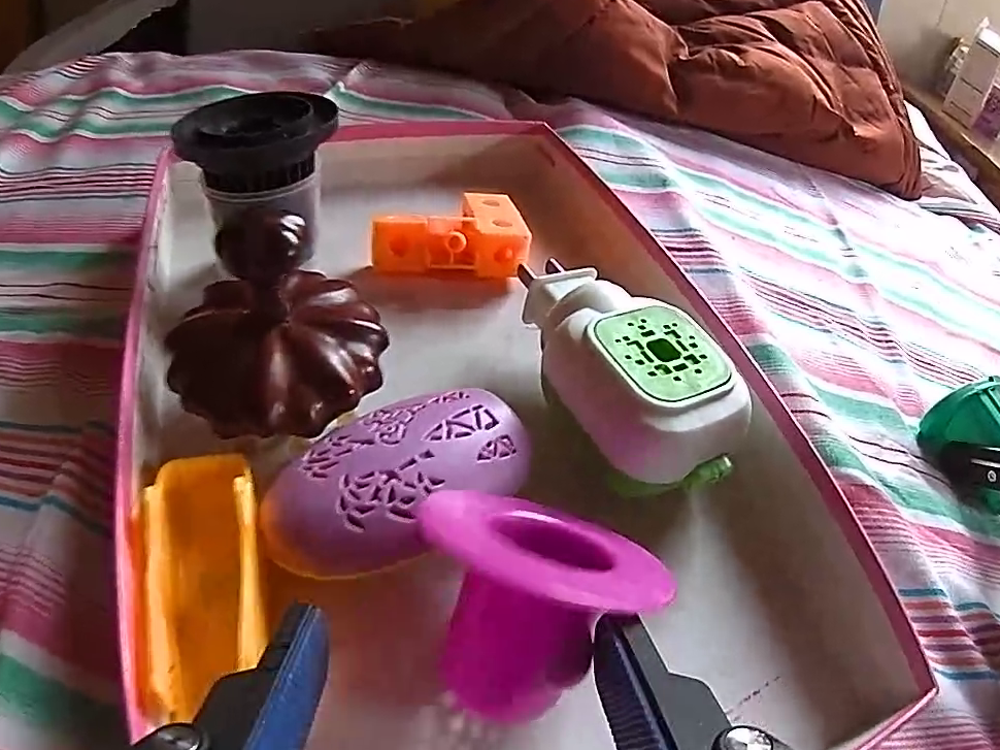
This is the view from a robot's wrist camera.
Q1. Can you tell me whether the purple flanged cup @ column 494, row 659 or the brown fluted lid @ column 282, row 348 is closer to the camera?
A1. the purple flanged cup

